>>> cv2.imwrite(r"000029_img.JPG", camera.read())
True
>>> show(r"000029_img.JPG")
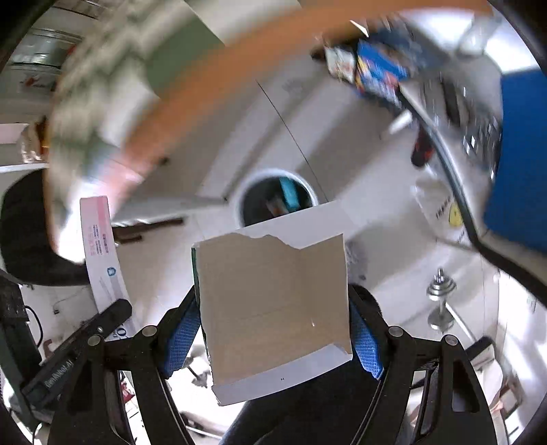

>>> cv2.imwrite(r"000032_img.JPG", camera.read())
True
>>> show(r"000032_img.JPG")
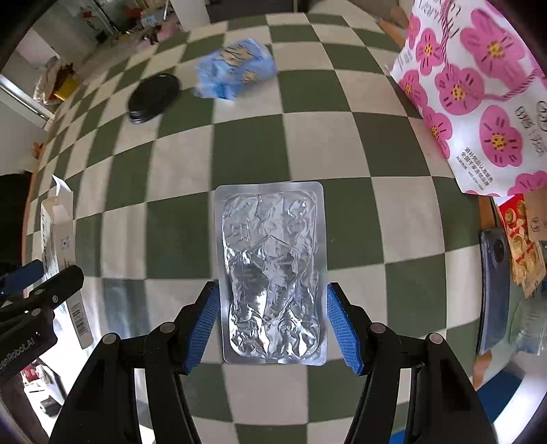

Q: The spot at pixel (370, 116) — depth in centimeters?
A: 19.5 cm
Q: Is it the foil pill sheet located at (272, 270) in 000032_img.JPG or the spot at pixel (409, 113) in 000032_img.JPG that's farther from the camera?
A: the spot at pixel (409, 113) in 000032_img.JPG
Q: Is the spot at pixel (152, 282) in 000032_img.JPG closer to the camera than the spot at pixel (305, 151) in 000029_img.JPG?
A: yes
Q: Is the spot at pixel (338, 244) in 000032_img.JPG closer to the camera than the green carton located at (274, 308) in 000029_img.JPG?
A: no
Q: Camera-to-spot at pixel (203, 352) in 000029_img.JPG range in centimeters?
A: 115.3 cm
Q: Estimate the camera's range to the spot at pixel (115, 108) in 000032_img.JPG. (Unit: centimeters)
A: 23.4 cm
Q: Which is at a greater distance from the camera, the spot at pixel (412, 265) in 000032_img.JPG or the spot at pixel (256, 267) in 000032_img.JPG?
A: the spot at pixel (412, 265) in 000032_img.JPG
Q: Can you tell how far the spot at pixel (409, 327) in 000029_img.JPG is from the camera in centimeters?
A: 77.3 cm
